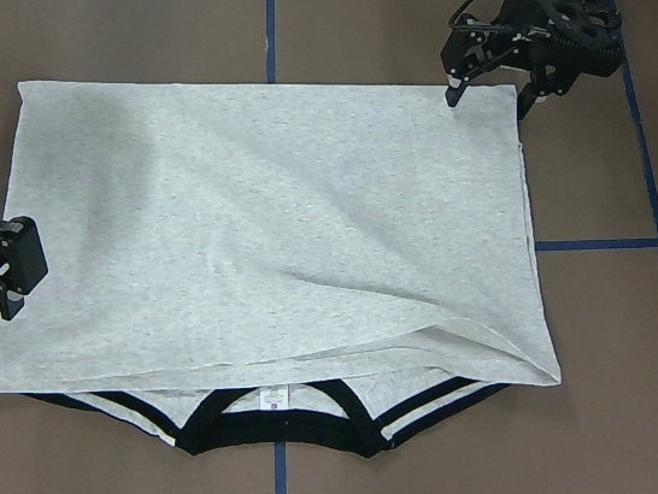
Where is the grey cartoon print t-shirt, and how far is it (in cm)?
(234, 266), 80.9 cm
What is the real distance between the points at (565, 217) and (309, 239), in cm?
26.8
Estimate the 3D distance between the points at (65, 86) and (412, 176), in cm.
37.7
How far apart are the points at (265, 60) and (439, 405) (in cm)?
40.7
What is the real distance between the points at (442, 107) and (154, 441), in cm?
44.0
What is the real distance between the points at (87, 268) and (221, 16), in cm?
32.0
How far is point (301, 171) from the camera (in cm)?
85.6
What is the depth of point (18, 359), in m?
0.757
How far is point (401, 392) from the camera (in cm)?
77.9
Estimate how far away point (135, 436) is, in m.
0.757
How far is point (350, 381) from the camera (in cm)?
77.8
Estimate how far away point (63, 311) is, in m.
0.791
